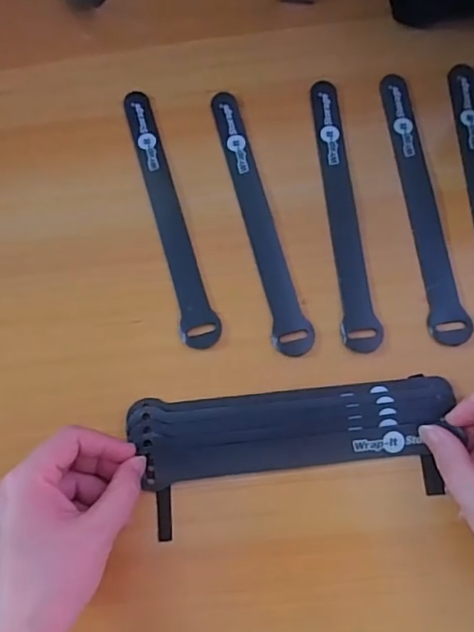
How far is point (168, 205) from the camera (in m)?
0.374
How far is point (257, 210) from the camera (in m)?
0.368
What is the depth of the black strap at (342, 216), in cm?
37.0
